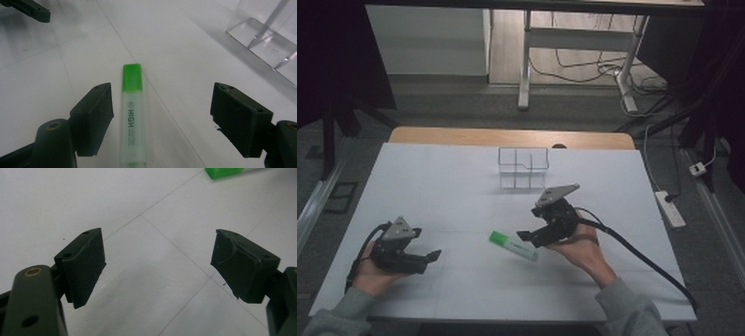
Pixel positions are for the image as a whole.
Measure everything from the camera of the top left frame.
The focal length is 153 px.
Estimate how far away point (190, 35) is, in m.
0.229
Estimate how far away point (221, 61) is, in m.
0.202
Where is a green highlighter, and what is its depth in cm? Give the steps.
Location: (132, 112)
Endpoints: (121, 115), (143, 115)
Span in the image = 143 - 121 = 22 px
True span ≈ 2.3 cm
Distance from the camera = focal length · true span / span in the image = 153 · 2.3 / 22 = 16.0 cm
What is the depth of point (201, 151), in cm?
15.1
